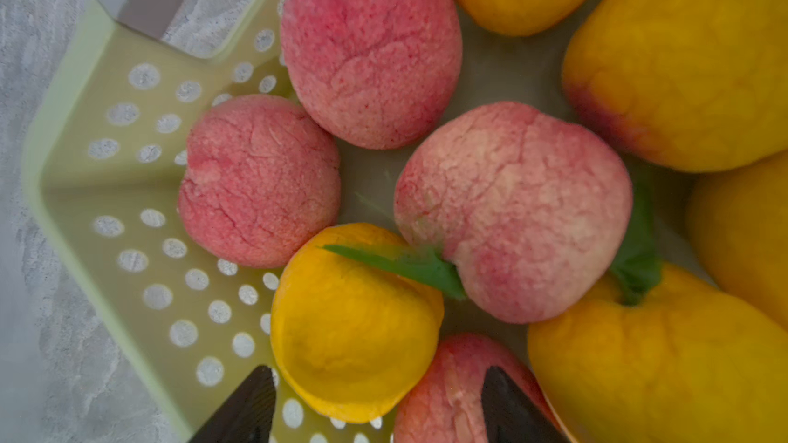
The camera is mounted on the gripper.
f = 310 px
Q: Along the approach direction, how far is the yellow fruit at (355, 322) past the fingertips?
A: 0.4 in
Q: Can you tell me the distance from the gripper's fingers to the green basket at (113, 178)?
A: 4.6 in
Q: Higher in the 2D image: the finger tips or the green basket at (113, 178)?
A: the green basket at (113, 178)
